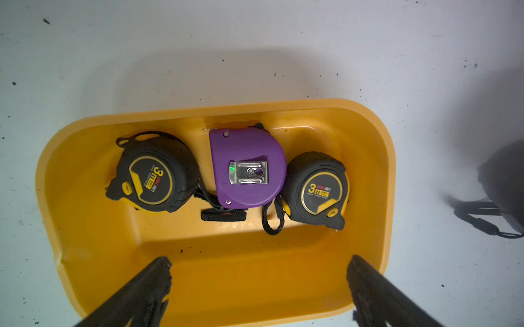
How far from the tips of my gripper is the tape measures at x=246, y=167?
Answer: roughly 7.9 cm
